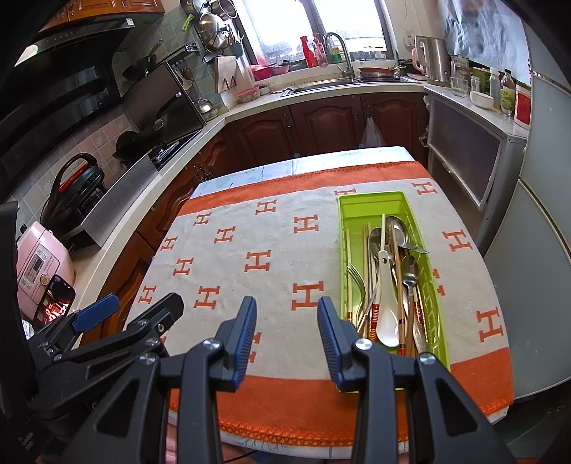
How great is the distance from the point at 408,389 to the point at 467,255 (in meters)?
0.311

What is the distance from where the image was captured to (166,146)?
823 mm

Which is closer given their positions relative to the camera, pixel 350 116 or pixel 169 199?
pixel 169 199

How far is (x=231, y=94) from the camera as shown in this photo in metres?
1.130

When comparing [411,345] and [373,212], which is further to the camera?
[373,212]

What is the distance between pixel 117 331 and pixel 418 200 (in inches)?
29.94

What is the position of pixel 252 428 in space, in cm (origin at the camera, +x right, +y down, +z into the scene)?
(-4.1, 22.1, 19.4)

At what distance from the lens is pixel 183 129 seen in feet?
3.117

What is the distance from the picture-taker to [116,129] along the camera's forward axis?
0.813 meters

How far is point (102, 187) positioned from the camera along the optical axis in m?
0.521

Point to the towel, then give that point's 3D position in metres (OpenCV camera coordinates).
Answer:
(249, 285), at (-0.059, 0.064, 0.345)

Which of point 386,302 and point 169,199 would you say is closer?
point 386,302

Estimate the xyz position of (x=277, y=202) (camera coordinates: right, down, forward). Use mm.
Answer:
(-20, -95, 475)

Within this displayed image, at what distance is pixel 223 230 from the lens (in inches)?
18.26

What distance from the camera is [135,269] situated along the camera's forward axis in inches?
19.94

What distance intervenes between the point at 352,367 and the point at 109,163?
1.304 metres

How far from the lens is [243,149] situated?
114.1cm

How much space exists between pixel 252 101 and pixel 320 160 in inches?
35.98
